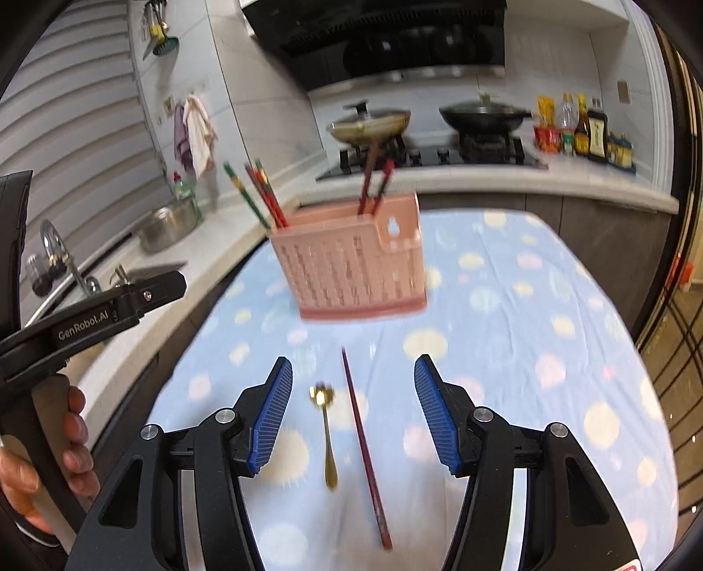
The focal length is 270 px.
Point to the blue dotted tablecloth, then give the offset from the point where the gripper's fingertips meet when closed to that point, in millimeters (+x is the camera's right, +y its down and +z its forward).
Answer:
(527, 308), offset (237, -19, 189)

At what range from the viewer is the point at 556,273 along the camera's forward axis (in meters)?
0.35

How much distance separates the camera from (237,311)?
45.1cm

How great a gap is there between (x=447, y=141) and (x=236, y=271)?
40.55 inches

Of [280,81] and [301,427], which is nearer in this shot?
[301,427]

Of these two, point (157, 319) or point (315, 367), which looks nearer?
point (315, 367)

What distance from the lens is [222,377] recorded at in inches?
13.29

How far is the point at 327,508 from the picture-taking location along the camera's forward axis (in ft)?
0.62

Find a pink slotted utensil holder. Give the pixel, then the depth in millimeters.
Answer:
(352, 268), 327 millimeters

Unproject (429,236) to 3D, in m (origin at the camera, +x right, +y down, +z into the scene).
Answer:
(0.150, -0.115, 0.515)

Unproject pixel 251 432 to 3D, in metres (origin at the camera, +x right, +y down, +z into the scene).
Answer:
(-0.031, 0.041, 0.070)

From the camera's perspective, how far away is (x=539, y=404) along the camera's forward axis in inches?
8.47

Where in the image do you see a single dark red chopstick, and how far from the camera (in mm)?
(365, 448), 231 mm

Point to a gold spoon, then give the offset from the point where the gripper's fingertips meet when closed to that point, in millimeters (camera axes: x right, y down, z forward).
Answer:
(327, 435), offset (-27, 106, 122)

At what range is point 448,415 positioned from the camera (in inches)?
3.03

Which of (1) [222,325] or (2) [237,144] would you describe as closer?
(1) [222,325]

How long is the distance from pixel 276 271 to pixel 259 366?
24.2cm

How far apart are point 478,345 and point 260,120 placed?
96.7 cm

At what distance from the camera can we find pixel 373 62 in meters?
0.81

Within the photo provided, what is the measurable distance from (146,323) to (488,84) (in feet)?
4.64

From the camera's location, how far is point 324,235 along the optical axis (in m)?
0.30
